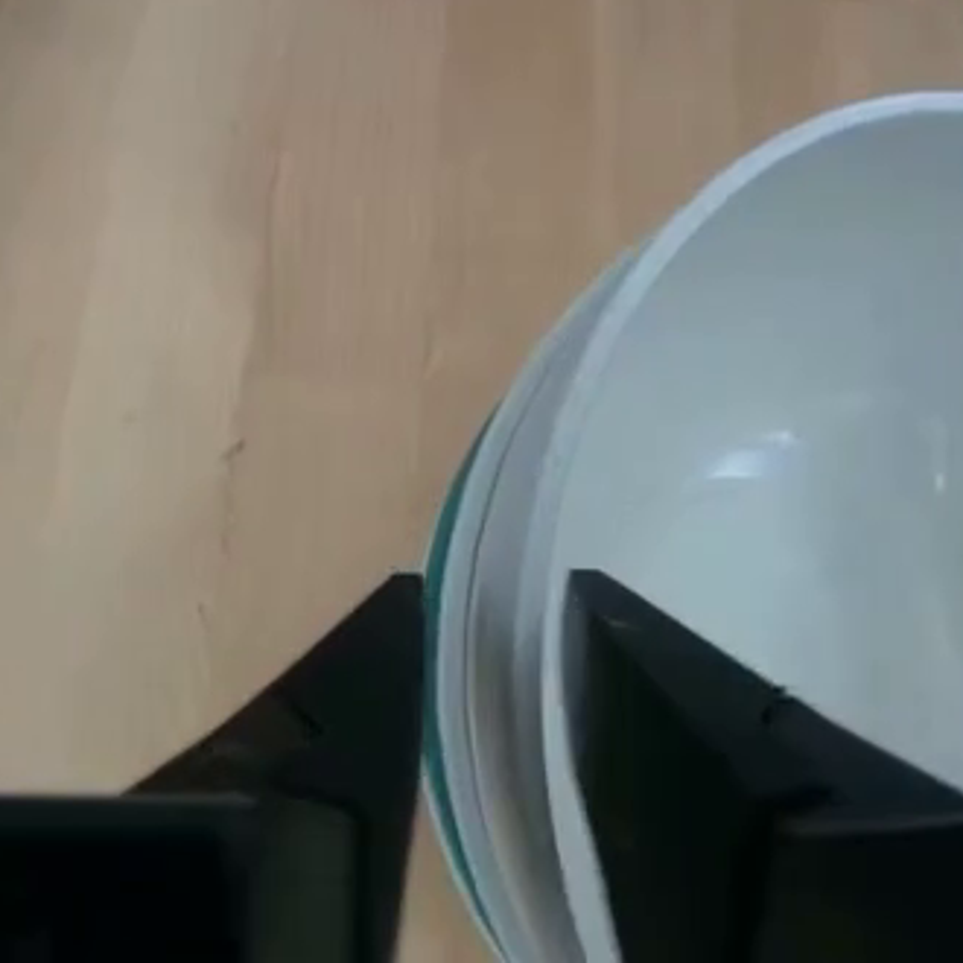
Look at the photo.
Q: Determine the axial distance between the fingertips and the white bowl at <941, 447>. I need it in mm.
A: Around 63 millimetres
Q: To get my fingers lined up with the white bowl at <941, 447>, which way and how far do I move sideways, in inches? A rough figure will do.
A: Right: 3 inches
